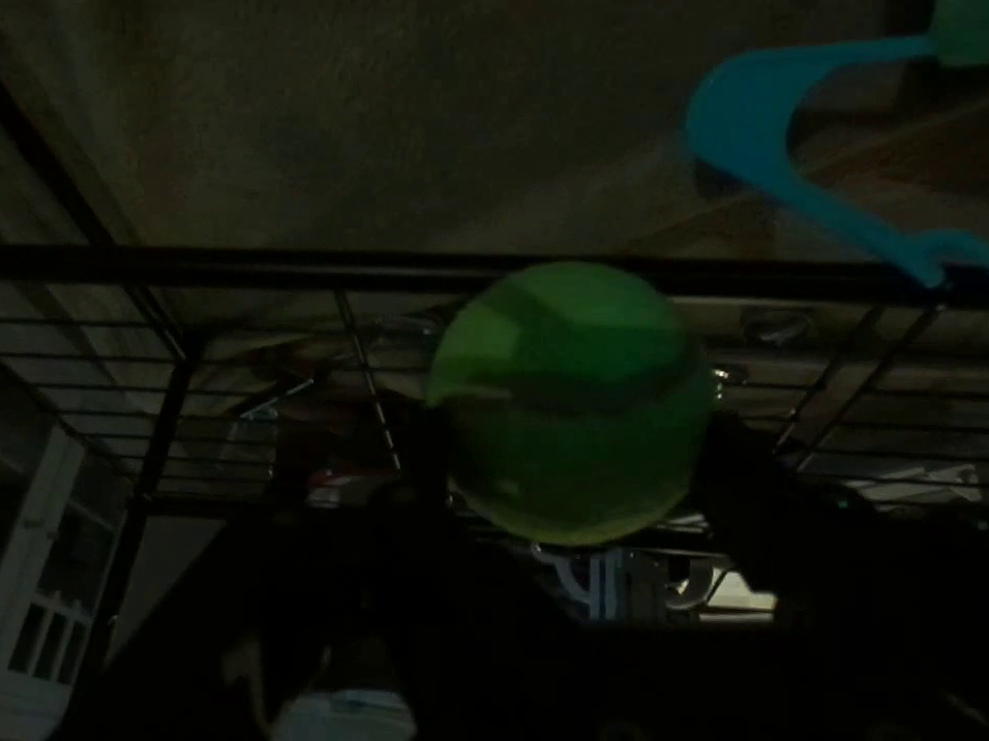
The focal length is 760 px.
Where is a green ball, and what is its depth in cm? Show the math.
Location: (570, 388)
Opposite edges: (531, 268), (617, 536)
Size in the image = √((617 - 531)² + (536 - 268)²) = 281 px
True size ≈ 6.2 cm
Distance from the camera = focal length · true size / size in the image = 760 · 6.2 / 281 = 16.8 cm
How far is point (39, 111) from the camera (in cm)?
39.6
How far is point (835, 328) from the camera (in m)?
0.482
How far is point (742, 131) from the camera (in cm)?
27.5
